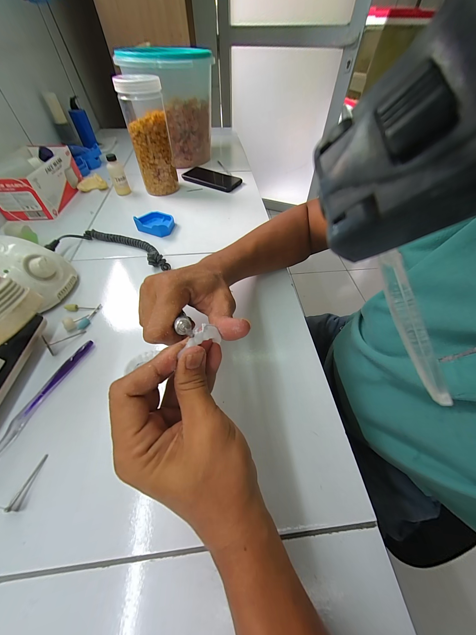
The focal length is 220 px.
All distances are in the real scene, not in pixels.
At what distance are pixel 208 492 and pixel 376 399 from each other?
0.25m

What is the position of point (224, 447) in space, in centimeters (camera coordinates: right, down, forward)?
(-0.9, 8.6, 14.9)

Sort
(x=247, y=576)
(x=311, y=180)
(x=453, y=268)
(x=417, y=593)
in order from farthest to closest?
(x=311, y=180) → (x=417, y=593) → (x=453, y=268) → (x=247, y=576)

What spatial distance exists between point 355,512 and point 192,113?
85.7cm

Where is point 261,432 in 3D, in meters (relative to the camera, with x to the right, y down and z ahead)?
(0.026, 0.125, 0.247)

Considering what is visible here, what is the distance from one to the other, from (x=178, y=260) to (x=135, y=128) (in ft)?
1.03

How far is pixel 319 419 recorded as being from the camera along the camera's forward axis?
257 millimetres

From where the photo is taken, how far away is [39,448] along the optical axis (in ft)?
0.77

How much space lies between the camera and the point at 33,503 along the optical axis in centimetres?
21.1

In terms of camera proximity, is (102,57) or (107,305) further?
(102,57)

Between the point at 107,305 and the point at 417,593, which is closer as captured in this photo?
the point at 107,305

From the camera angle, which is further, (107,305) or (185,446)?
(107,305)

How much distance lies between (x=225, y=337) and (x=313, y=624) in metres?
0.18

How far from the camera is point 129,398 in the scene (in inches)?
5.69

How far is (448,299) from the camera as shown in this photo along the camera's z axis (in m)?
0.19

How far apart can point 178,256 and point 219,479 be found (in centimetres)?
37.5

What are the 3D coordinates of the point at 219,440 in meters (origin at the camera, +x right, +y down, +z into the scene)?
(-0.012, 0.081, 0.149)

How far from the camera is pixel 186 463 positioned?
0.14 meters

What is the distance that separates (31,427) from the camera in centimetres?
24.5

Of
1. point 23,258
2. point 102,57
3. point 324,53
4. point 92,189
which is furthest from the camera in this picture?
point 324,53

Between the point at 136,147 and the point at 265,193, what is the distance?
1678mm

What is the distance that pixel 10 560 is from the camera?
0.622 ft

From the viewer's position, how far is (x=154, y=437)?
149mm
